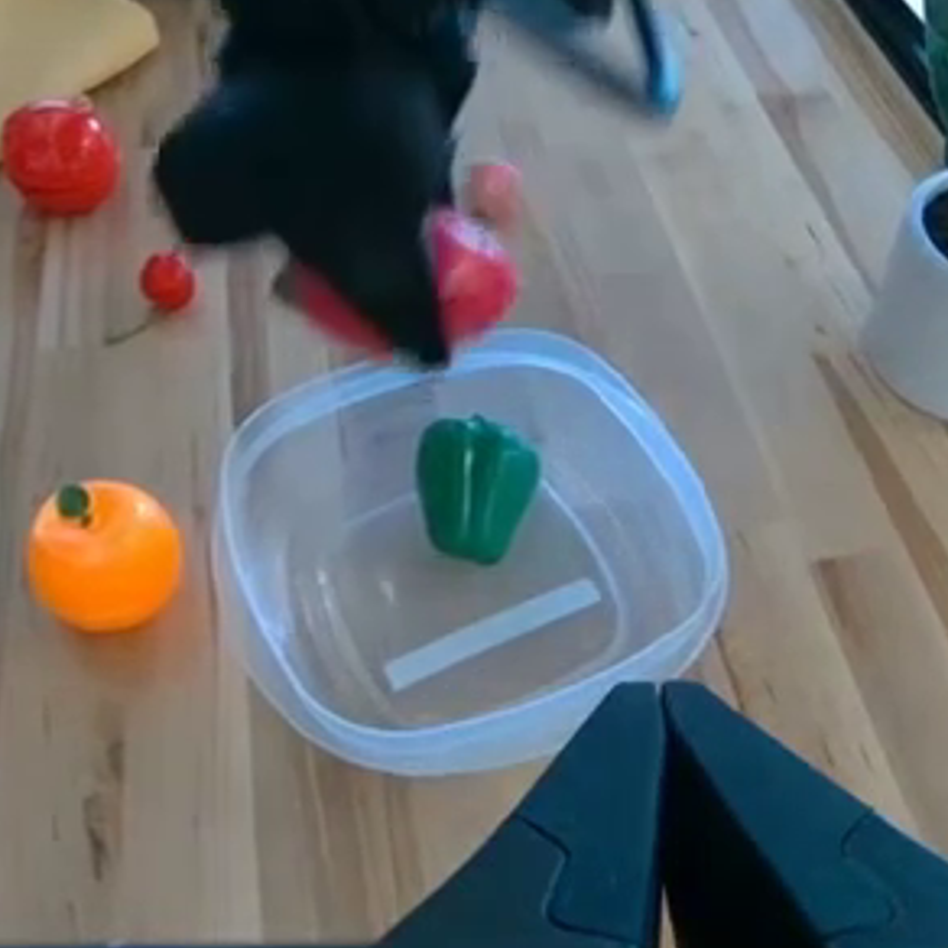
If the robot picked up the green pepper, it would carry it to the orange @ [105, 537] by moving it to the left in the frame.
The horizontal direction the tomato @ [63, 157] must move in the image to reach the green pepper is right.
The way the green pepper must go, vertically in the frame, to land at the tomato @ [63, 157] is up.
Toward the orange @ [105, 537], the tomato @ [63, 157] must move in the image in this vertical direction: down.
